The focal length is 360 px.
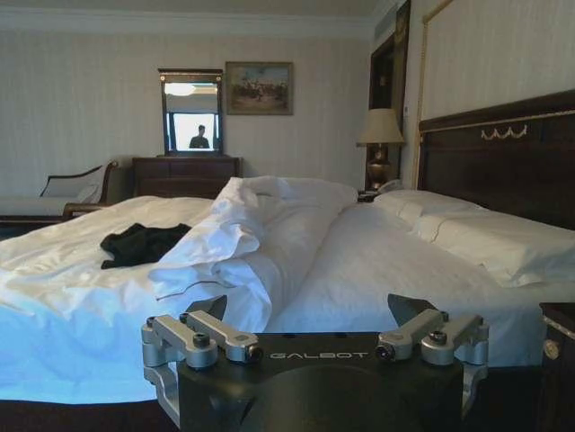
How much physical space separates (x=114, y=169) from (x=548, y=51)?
141.85 inches

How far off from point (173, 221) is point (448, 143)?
176.6 centimetres

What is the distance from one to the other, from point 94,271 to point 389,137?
100.65 inches

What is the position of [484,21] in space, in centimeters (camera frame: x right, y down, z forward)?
(109.4, -111.3, 196.4)

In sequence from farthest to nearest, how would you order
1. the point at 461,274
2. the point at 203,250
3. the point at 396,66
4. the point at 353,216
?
the point at 396,66
the point at 353,216
the point at 461,274
the point at 203,250

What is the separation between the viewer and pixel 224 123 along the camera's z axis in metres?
4.229

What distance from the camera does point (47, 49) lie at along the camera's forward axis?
3967 mm

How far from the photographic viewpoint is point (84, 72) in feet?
13.239

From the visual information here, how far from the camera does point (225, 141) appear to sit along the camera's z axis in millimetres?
4272

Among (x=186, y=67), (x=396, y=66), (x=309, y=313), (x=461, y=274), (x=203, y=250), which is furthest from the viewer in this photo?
(x=186, y=67)

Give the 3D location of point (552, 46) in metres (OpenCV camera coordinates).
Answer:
(1.115, -0.734, 1.486)

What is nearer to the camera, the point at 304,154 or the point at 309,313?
the point at 309,313

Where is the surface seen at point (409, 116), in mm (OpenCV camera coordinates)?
(1032, -891, 3029)

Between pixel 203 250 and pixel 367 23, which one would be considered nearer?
pixel 203 250

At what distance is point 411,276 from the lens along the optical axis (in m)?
1.069

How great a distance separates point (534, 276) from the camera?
3.310ft

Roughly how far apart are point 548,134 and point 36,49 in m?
4.912

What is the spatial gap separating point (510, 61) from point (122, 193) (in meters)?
3.682

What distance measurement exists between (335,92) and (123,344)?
13.048 ft

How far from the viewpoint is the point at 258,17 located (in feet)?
13.202

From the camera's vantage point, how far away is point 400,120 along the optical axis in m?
3.199

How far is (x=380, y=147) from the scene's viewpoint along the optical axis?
10.267ft

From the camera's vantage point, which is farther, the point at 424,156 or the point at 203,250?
the point at 424,156
